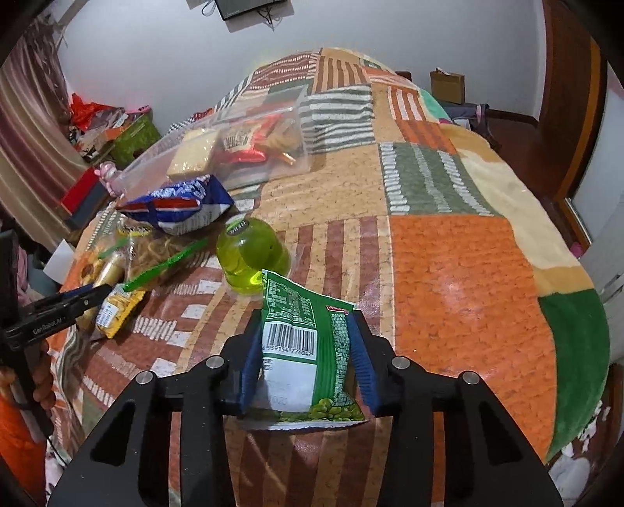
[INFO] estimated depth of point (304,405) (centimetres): 8.3
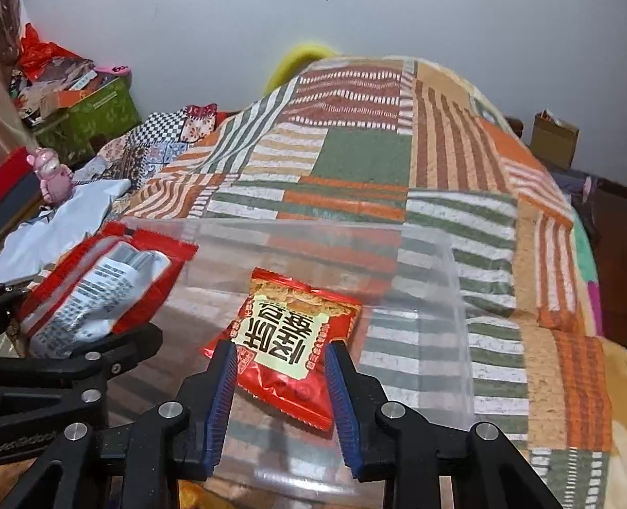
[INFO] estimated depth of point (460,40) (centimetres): 102.6
